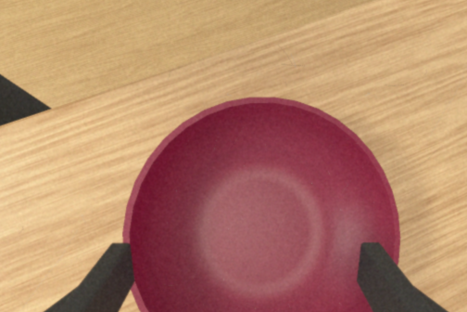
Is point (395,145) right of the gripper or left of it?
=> Right.
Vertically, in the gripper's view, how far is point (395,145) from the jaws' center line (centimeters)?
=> Up by 1.0 centimetres.
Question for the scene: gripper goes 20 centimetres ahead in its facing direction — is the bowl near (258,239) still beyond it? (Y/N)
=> N.
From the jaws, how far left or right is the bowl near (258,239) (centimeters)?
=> Right by 0.7 centimetres.
